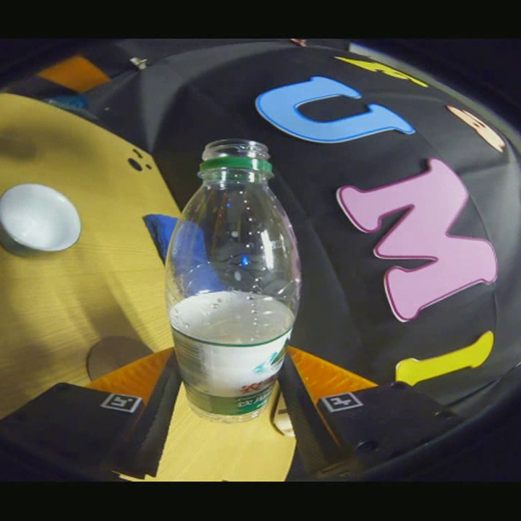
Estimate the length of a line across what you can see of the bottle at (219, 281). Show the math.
True size ≈ 6.1 cm
Endpoints: (166, 281), (300, 281)
Apparent size = 300 - 166 = 134 px
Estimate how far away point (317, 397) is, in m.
0.08
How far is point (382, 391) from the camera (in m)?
0.06
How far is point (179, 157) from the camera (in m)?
0.52
